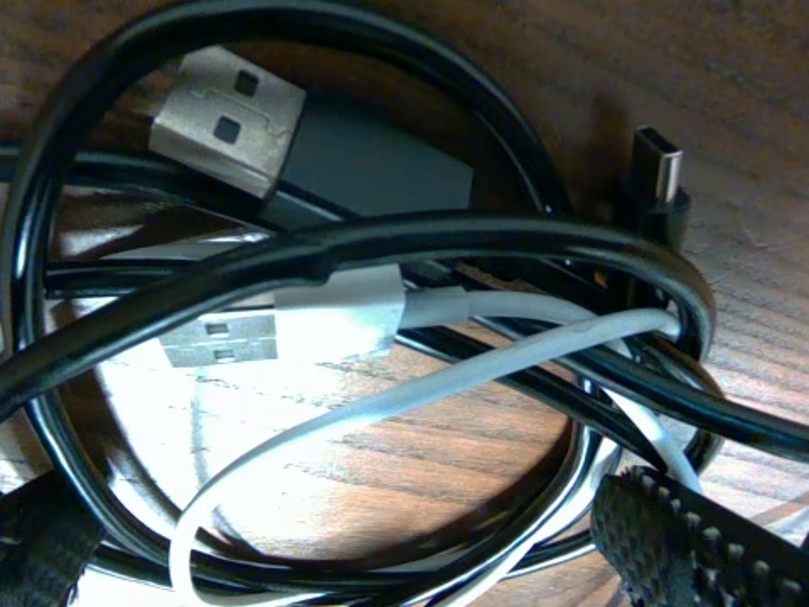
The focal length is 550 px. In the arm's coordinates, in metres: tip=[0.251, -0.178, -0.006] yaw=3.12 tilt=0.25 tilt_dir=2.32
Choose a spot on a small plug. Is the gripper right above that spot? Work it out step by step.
Small plug: at (659, 174)
Spot straight below the gripper: (335, 442)
Error right in the image ≈ 0.044 m
Error up in the image ≈ 0.055 m
Image right, in the arm's axes = (cos(yaw), sin(yaw)) = (cos(3.12), sin(3.12)) = (-1.000, 0.022)
Image up, in the arm's axes = (-sin(yaw), cos(yaw)) = (-0.022, -1.000)
Move = error right * image right + error up * image up = 0.044 * (-1.000, 0.022) + 0.055 * (-0.022, -1.000) = (-0.045, -0.054) m
Target = tip + move = (0.251, -0.178) + (-0.045, -0.054) = (0.206, -0.232) m
Distance to move = sqrt((-0.045)^2 + (-0.054)^2) = 0.070 m
Lined up (within 0.02 m)? 0.070 >= 0.02, so no
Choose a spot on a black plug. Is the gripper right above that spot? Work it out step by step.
Black plug: at (297, 144)
Spot straight below the gripper: (335, 442)
Error right in the image ≈ -0.004 m
Error up in the image ≈ 0.060 m
Image right, in the arm's axes = (cos(yaw), sin(yaw)) = (cos(3.12), sin(3.12)) = (-1.000, 0.022)
Image up, in the arm's axes = (-sin(yaw), cos(yaw)) = (-0.022, -1.000)
Move = error right * image right + error up * image up = -0.004 * (-1.000, 0.022) + 0.060 * (-0.022, -1.000) = (0.003, -0.060) m
Target = tip + move = (0.251, -0.178) + (0.003, -0.060) = (0.254, -0.238) m
Distance to move = sqrt(0.003^2 + (-0.060)^2) = 0.060 m
Lined up (within 0.02 m)? 0.060 >= 0.02, so no
